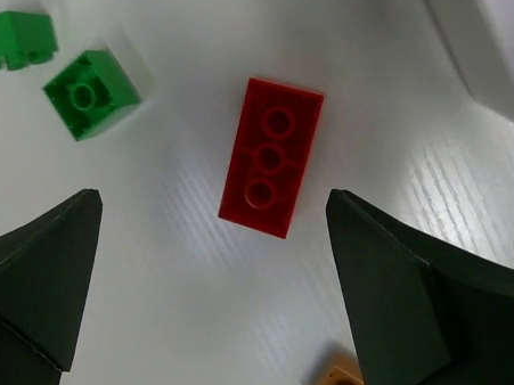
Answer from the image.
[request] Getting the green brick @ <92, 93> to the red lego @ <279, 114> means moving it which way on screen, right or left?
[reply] right
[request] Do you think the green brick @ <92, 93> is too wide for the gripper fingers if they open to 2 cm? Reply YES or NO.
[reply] YES
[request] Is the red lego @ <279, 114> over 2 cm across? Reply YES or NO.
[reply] YES
